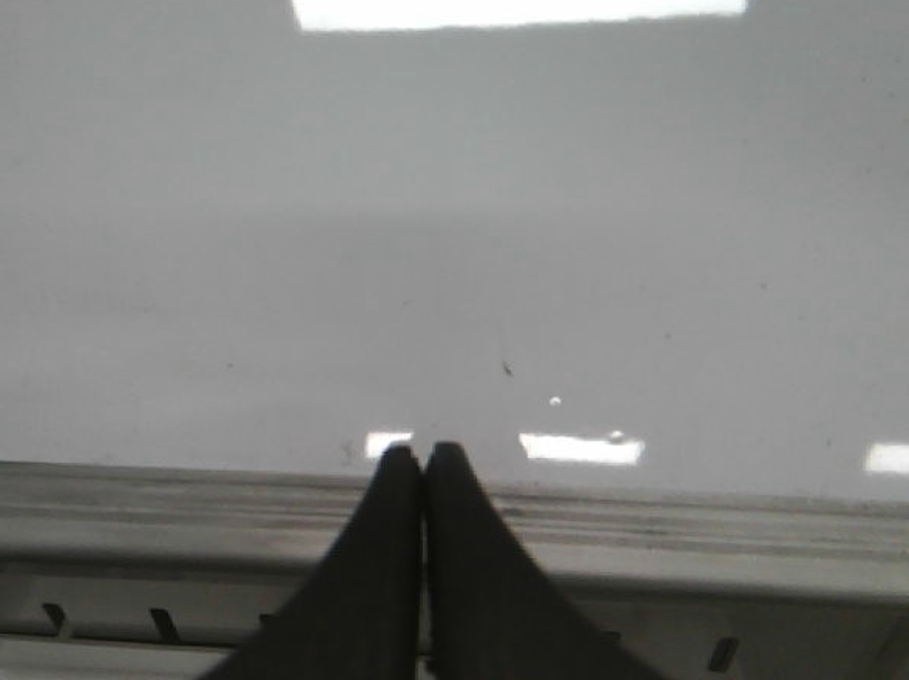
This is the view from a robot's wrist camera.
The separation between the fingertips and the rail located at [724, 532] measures 7.9cm.
